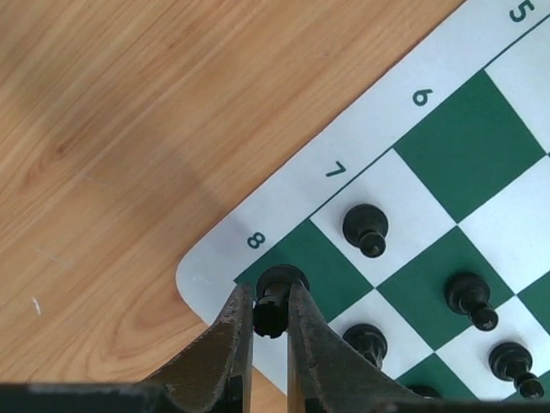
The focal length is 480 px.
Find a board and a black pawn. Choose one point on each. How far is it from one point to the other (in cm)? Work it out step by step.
Board: pixel (537, 149), depth ~ 16.0 cm
Black pawn: pixel (364, 221), depth ~ 16.2 cm
Gap in the image plane ~ 6.3 cm
Depth gap = 16.2 - 16.0 = 0.2 cm
Straight-line distance = sqrt(gap in the image plane**2 + depth gap**2) = sqrt(6.3**2 + 0.2**2) = 6.3 cm
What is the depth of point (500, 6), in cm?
14.6
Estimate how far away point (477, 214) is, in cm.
16.8
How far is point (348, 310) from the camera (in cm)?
18.2
